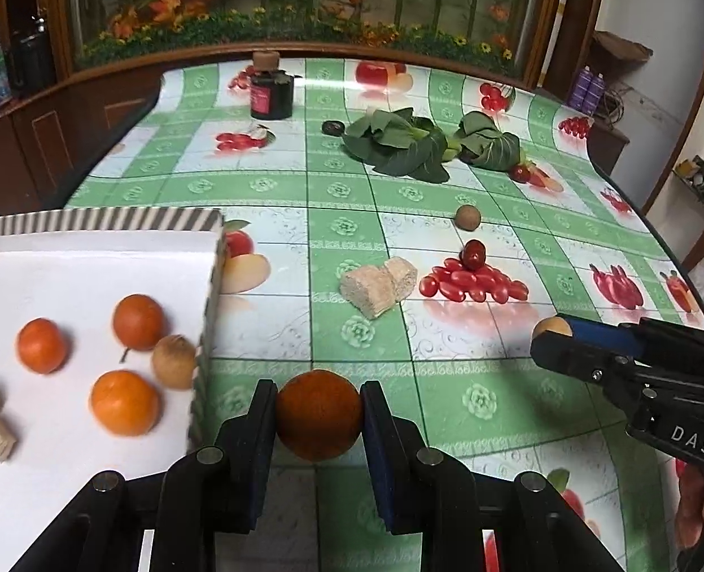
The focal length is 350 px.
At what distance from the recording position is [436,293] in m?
0.23

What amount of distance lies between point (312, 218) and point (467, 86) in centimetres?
41.5

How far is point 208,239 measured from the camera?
0.707 feet

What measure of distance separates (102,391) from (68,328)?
0.257ft

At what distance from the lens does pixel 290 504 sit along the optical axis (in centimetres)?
13.2

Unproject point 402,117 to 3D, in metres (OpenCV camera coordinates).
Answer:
(0.066, -0.206, 0.389)

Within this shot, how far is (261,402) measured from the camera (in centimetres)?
10.0

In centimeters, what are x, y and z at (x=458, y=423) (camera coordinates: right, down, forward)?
(5.9, 7.3, 17.4)

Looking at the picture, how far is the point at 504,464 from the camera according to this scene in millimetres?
158

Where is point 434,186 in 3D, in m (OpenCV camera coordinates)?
(0.084, -0.100, 0.335)

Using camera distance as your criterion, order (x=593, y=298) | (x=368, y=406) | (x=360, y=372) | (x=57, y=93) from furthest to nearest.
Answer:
(x=57, y=93), (x=593, y=298), (x=360, y=372), (x=368, y=406)

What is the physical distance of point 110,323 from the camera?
0.17 metres

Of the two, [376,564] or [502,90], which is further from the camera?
[502,90]

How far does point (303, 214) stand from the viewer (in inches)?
10.74

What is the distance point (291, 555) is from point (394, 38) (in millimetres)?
1369

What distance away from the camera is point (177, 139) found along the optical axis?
13.82 inches

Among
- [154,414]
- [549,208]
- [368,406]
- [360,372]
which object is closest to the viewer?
[368,406]

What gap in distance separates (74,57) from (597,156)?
156.4cm

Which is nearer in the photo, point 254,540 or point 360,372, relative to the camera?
point 254,540

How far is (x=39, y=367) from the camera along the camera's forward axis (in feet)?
0.42

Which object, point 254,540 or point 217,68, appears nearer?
point 254,540

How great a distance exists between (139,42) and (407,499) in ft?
4.45
